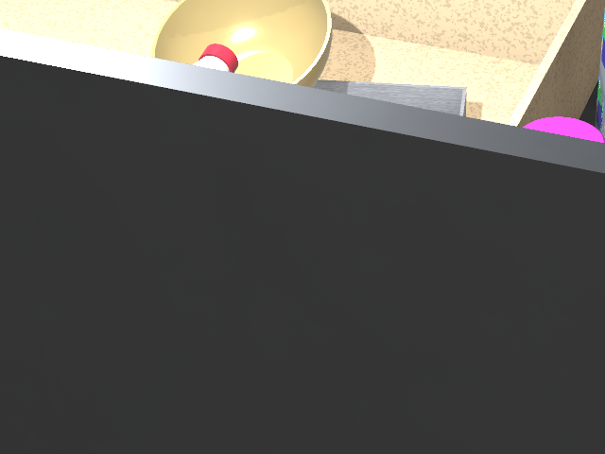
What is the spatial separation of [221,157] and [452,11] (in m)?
0.894

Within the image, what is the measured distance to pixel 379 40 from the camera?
1.625 metres

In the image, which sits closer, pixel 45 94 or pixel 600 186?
pixel 600 186

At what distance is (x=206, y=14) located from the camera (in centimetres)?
151.5

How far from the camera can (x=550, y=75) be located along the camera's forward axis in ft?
4.473

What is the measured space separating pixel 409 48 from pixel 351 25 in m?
0.063

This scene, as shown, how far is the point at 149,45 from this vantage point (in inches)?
64.12

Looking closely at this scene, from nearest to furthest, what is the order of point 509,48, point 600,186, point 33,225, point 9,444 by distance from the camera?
point 600,186, point 33,225, point 9,444, point 509,48

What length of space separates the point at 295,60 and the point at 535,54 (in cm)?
22.9

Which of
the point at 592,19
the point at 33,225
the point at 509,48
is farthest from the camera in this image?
the point at 509,48

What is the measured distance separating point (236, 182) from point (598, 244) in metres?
0.153

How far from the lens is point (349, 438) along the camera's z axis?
0.787 metres

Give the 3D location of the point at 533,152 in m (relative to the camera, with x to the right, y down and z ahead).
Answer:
(0.088, -0.028, 0.668)

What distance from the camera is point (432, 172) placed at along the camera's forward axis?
0.686 m

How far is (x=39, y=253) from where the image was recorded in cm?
79.7

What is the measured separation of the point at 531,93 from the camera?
1323mm

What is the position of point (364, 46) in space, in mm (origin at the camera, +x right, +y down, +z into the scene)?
(57, -166, 1616)

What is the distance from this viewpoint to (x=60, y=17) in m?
1.677

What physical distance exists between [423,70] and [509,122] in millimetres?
299

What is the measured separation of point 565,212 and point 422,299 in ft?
0.267

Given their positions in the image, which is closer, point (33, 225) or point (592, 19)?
point (33, 225)

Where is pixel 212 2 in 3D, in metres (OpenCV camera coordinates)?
(-0.078, -0.193, 1.513)
